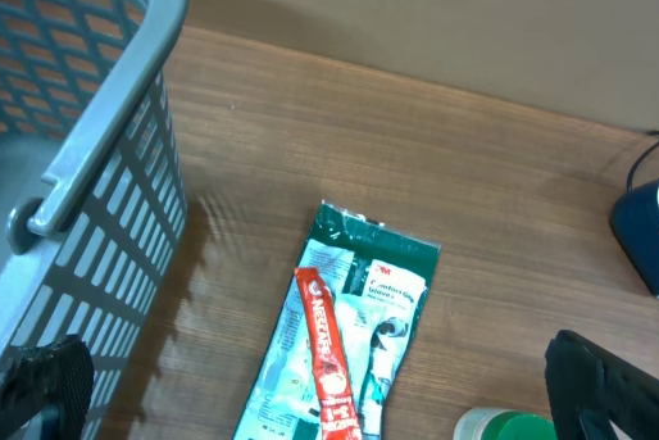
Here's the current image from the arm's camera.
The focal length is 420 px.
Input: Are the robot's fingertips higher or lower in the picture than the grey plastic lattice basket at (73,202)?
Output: lower
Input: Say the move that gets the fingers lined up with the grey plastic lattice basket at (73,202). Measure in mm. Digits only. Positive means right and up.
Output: -99, +4
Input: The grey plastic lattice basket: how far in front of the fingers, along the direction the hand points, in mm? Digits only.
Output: 75
